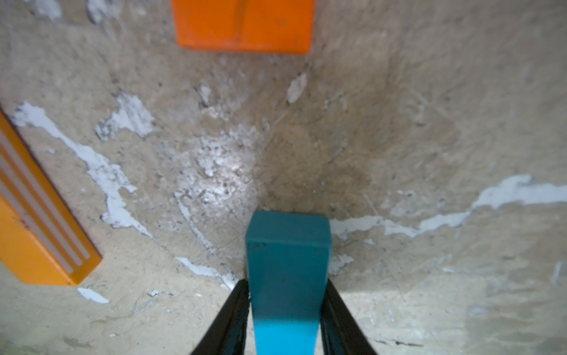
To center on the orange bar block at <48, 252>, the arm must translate left.
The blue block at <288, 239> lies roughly 0.042 m from the fingertips.
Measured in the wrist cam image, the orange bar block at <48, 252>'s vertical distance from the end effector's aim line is 0.028 m up.
